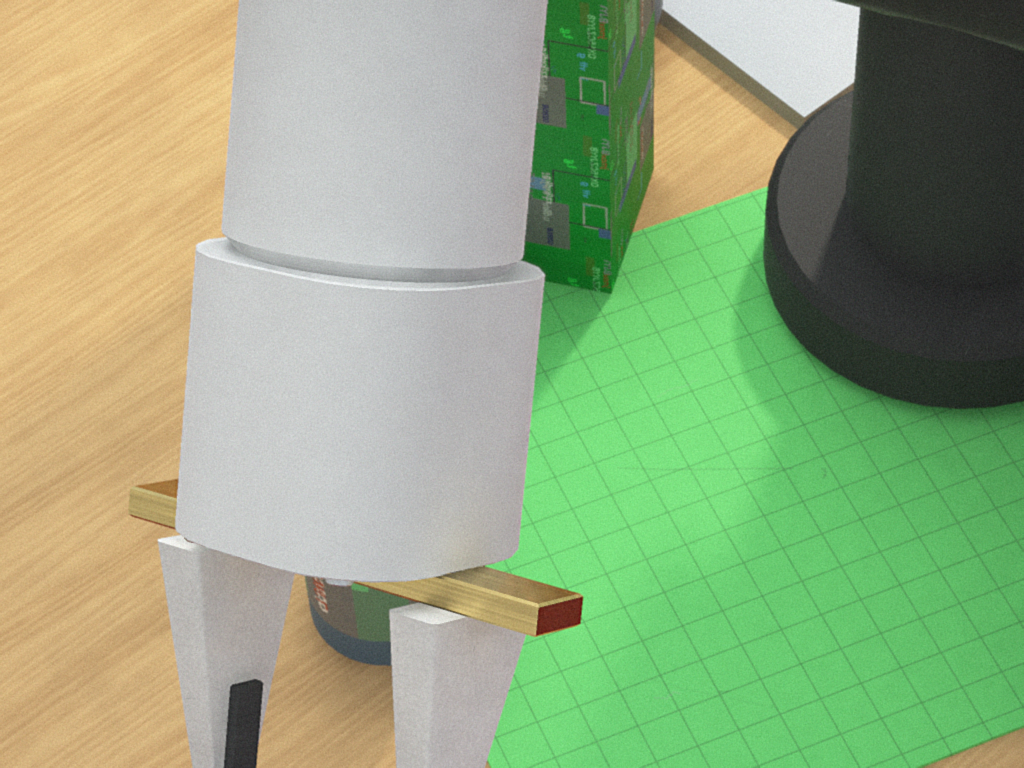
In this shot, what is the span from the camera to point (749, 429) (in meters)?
1.08

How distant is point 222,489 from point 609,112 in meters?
0.52

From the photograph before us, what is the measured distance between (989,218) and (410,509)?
545mm

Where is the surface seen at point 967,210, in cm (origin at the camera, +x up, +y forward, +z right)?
(5.9, 103.6, 15.4)

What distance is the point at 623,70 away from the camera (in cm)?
105.1

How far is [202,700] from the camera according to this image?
0.57m

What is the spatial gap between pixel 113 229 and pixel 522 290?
626mm

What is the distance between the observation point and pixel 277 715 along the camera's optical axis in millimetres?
1016

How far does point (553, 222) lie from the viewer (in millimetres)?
1094

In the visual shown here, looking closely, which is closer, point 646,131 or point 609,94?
point 609,94

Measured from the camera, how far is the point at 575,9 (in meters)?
1.00

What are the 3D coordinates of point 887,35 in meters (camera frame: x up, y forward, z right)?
(0.113, 0.996, 0.122)

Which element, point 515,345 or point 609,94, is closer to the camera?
point 515,345

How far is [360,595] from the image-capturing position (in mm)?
991

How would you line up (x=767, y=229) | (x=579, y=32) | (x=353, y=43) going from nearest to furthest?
(x=353, y=43) → (x=579, y=32) → (x=767, y=229)

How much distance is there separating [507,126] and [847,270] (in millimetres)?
559

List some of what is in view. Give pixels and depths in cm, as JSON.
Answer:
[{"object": "tile", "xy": [774, 47], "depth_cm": 118.1}]

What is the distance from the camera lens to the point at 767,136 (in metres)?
1.17
